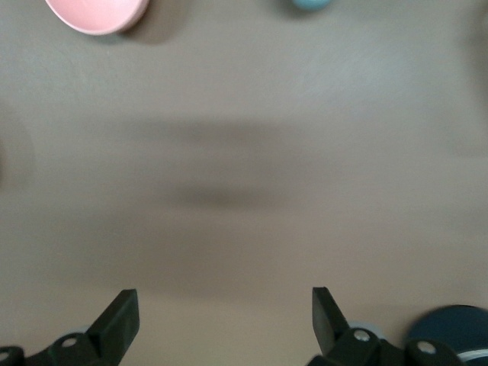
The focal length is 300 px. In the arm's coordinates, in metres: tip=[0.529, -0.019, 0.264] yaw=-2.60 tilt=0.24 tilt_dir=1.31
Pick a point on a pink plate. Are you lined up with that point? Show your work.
Pink plate: at (92, 17)
Spot straight below the gripper: (268, 173)
Offset right in the picture: about -0.227 m
Offset up in the picture: about 0.208 m
Picture right, in the arm's axes = (cos(yaw), sin(yaw)) = (cos(-2.60), sin(-2.60)) = (-0.857, -0.516)
Picture up, in the arm's axes = (-sin(yaw), cos(yaw)) = (0.516, -0.857)
Move = offset right * picture right + offset up * picture up = -0.227 * (-0.857, -0.516) + 0.208 * (0.516, -0.857) = (0.302, -0.061) m
New position = tip + move = (0.529, -0.019) + (0.302, -0.061) = (0.831, -0.080) m
Length of the move = sqrt(0.302^2 + (-0.061)^2) = 0.308 m
Lined up (within 0.02 m)? 0.308 >= 0.02, so no
